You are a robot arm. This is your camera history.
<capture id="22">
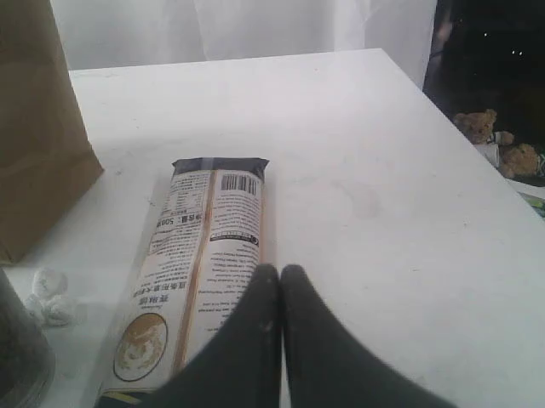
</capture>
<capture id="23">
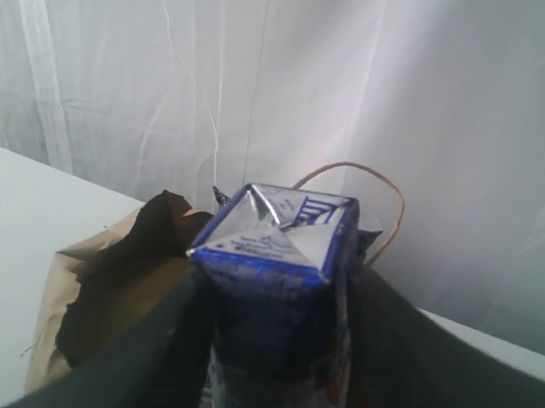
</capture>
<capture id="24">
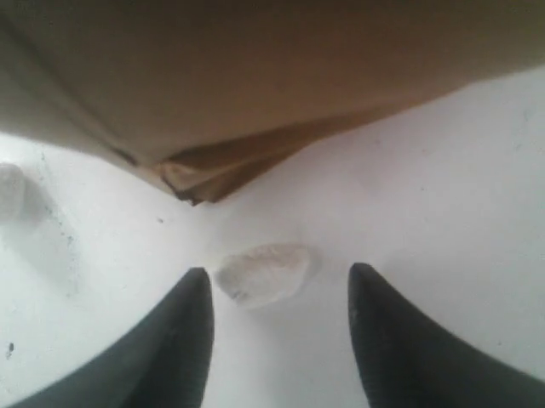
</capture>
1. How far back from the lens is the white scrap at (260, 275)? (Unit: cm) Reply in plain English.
The distance between the lens and the white scrap at (260, 275) is 13.8 cm.
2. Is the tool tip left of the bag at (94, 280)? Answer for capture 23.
no
